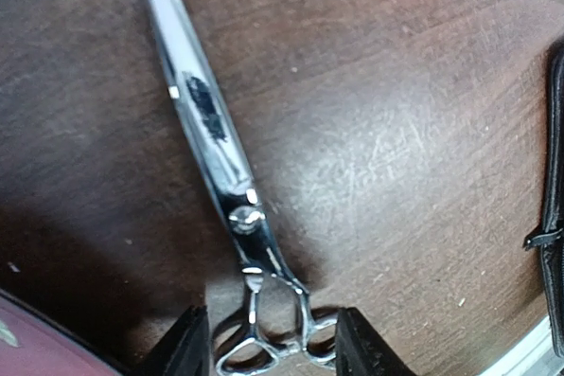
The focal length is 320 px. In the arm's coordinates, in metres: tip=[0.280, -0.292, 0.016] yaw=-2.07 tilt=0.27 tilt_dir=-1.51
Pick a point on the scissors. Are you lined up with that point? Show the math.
Scissors: at (209, 130)
Where the gripper would land: (266, 305)
Error right in the picture ≈ -0.014 m
Error up in the picture ≈ 0.062 m
Picture right, in the arm's axes = (cos(yaw), sin(yaw)) = (cos(-2.07), sin(-2.07)) = (-0.479, -0.878)
Picture up, in the arm's axes = (-sin(yaw), cos(yaw)) = (0.878, -0.479)
Move = error right × picture right + error up × picture up = -0.014 × (-0.479, -0.878) + 0.062 × (0.878, -0.479) = (0.061, -0.017) m
Goal = tip + move = (0.280, -0.292) + (0.061, -0.017) = (0.341, -0.309) m
Length of the move = √(0.061² + (-0.017)²) = 0.063 m
Lined up (within 0.02 m)? 0.063 ≥ 0.02, so no
